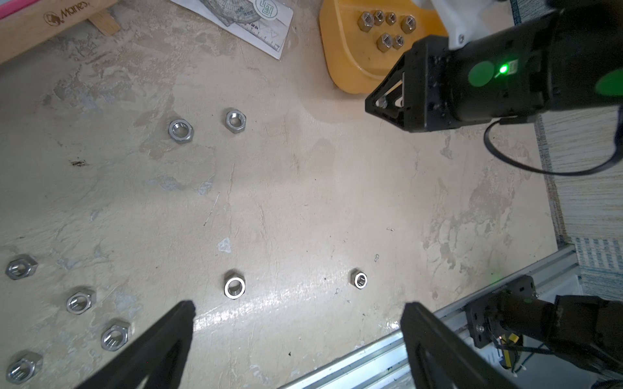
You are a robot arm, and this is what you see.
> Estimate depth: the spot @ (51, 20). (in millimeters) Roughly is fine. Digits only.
180
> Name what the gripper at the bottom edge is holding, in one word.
Nothing
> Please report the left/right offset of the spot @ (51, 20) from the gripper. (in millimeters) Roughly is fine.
209 left
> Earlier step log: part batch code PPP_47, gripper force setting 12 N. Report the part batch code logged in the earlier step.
PPP_47
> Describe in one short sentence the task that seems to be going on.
The robots seem to be collecting metal nuts from the table into a container.
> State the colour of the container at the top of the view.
The container is yellow-orange.
